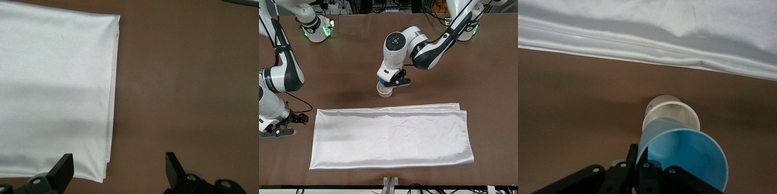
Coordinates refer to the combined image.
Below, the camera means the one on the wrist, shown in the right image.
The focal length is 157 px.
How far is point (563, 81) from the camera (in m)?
0.320
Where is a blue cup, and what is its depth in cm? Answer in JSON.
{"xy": [684, 156], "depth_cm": 19.1}
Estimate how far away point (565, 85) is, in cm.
32.1
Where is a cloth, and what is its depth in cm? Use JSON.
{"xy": [651, 28], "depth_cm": 29.3}
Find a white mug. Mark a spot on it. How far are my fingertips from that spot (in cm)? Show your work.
Where the fingertips would meet: at (638, 157), depth ≈ 16.4 cm
White mug: at (668, 114), depth ≈ 33.5 cm
Ahead = object depth - fingertip depth = 33.5 - 16.4 = 17.1 cm
Right of the fingertips ≈ 5.2 cm
Down from the fingertips ≈ -2.8 cm
Total distance = sqrt(ahead^2 + right^2 + down^2) = sqrt(17.1^2 + 5.2^2 + (-2.8)^2) = 18.1 cm
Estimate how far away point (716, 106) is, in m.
0.333
